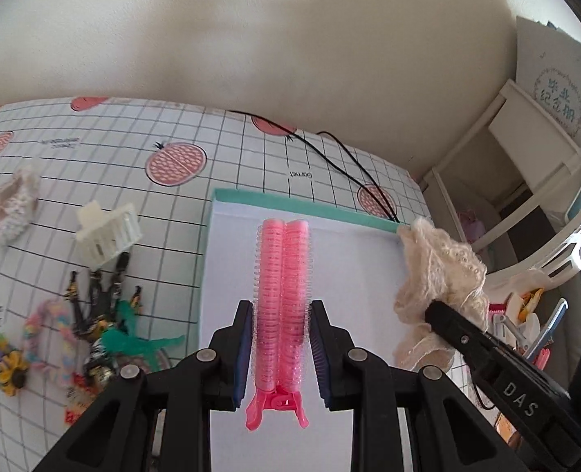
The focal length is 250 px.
Input: Given 0.2 meters, is the point at (369, 219) nearer the camera than that?
[a] Yes
[b] No
Output: [b]
Input: Would you say the point at (360, 202) is behind the point at (75, 282), depth-wise, from the camera's view?
[a] Yes
[b] No
Output: [a]
Input: Please give distance of the point at (140, 269) from the point at (360, 202).
[a] 0.261 meters
[b] 0.146 meters
Output: [a]
Input: Find the distance between the point at (102, 299) and the point at (369, 219).
[a] 0.255 meters
[b] 0.144 meters
[c] 0.801 meters
[d] 0.452 meters
Output: [a]
Input: Estimate how far from the lens the point at (322, 297) is.
[a] 0.217 meters
[b] 0.369 meters
Output: [a]
